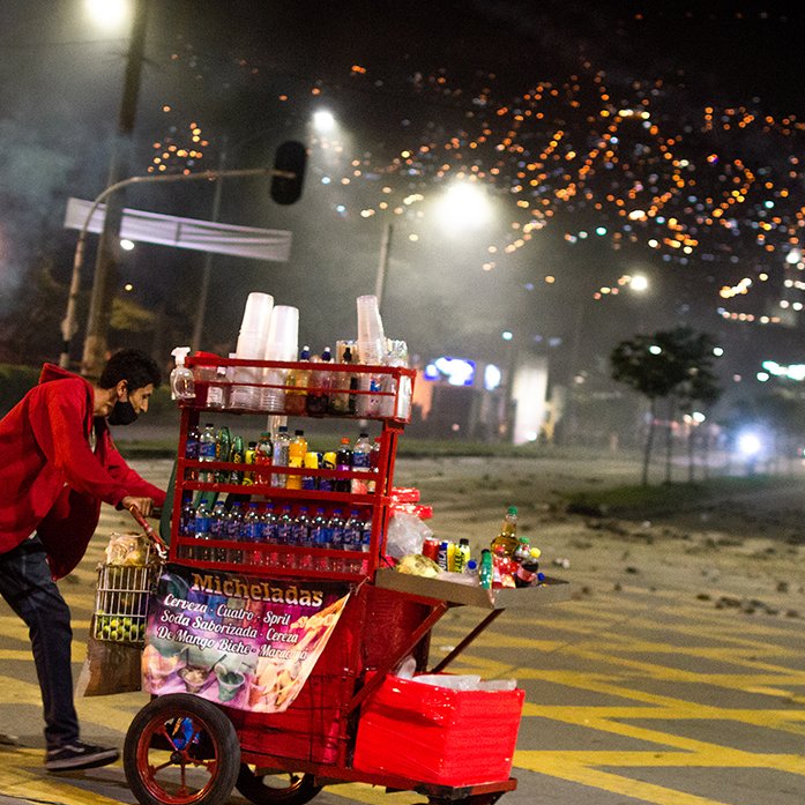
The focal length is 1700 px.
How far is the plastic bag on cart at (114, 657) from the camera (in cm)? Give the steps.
Edges: (96, 618), (96, 696)
True size ≈ 33.4 cm
Apparent size = 696 − 618 = 78 px
Distance = focal length × true size / apparent size = 1700 × 33.4 / 78 = 727.9 cm
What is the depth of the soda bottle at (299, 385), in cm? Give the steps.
Edges: (303, 347), (293, 416)
True size ≈ 27.5 cm
Apparent size = √((303 − 293)² + (416 − 347)²) = 70 px
Distance = focal length × true size / apparent size = 1700 × 27.5 / 70 = 667.9 cm
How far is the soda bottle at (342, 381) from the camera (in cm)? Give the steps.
Edges: (346, 340), (342, 414)
True size ≈ 29.2 cm
Apparent size = √((346 − 342)² + (414 − 340)²) = 74 px
Distance = focal length × true size / apparent size = 1700 × 29.2 / 74 = 670.8 cm
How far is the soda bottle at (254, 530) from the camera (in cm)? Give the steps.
Edges: (255, 502), (251, 565)
True size ≈ 25.7 cm
Apparent size = √((255 − 251)² + (565 − 502)²) = 63 px
Distance = focal length × true size / apparent size = 1700 × 25.7 / 63 = 693.5 cm
